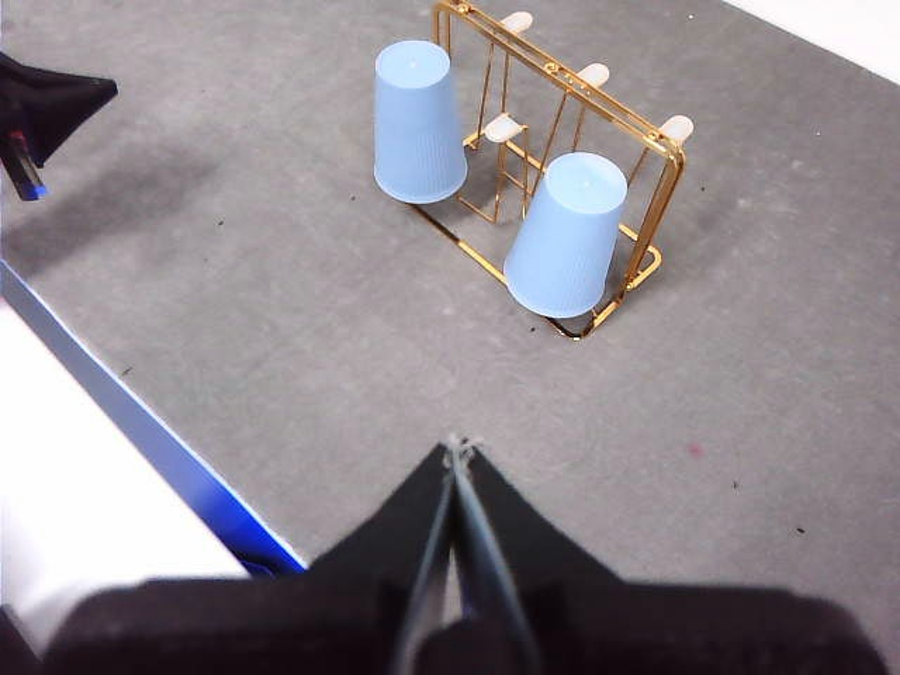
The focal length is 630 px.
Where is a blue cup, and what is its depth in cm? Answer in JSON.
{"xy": [419, 158], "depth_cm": 49.2}
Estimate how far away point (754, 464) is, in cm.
48.4
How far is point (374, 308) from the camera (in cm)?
53.8
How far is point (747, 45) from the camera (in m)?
0.718
